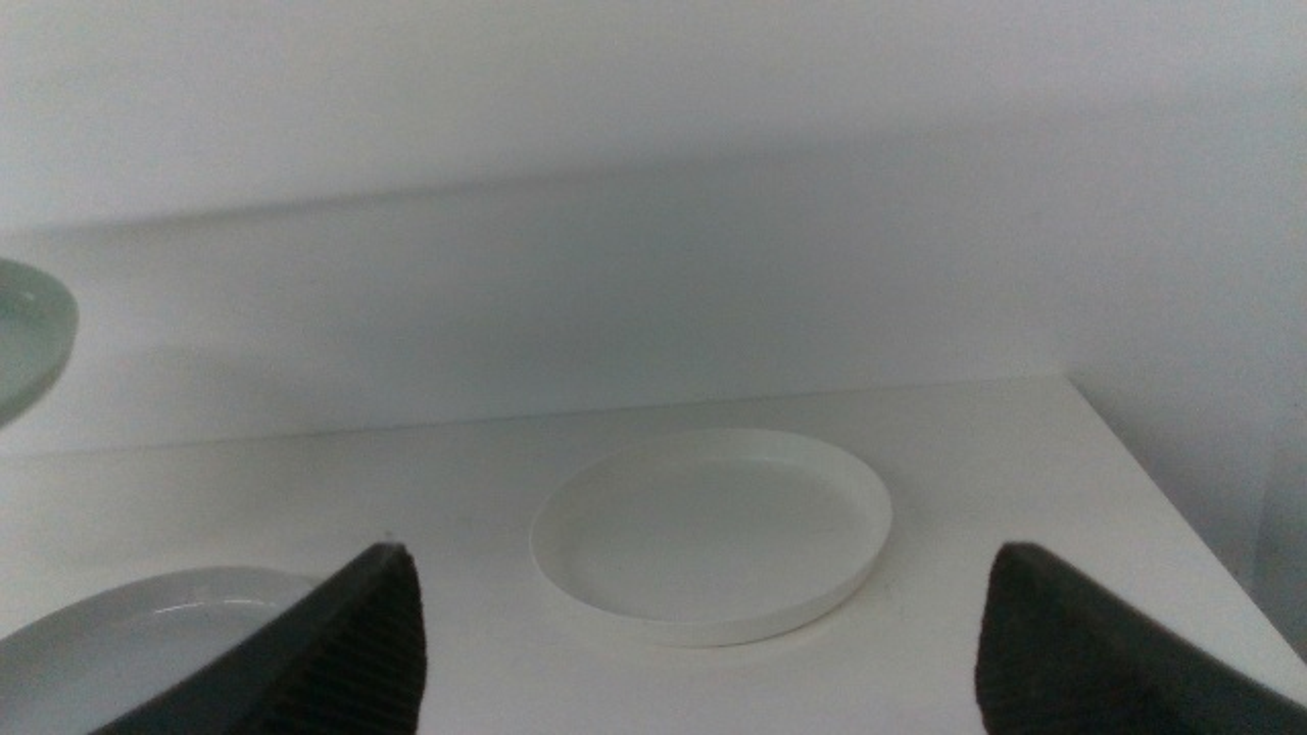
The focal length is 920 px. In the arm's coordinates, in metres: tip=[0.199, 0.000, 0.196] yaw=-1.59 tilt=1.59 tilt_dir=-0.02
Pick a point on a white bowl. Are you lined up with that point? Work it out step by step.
White bowl: at (713, 535)
Going straight down, the gripper lands: below the image
Error right in the image ≈ 0.004 m
Error up in the image ≈ 0.323 m
Image right, in the arm's axes = (cos(yaw), sin(yaw)) = (cos(-1.59), sin(-1.59)) = (-0.019, -1.000)
Image up, in the arm's axes = (-sin(yaw), cos(yaw)) = (1.000, -0.019)
Move = error right * image right + error up * image up = 0.004 * (-0.019, -1.000) + 0.323 * (1.000, -0.019) = (0.323, -0.010) m
Target = tip + move = (0.199, 0.000) + (0.323, -0.010) = (0.522, -0.010) m
Length of the move = sqrt(0.323^2 + (-0.010)^2) = 0.323 m
Lined up (within 0.02 m)? 0.323 >= 0.02, so no
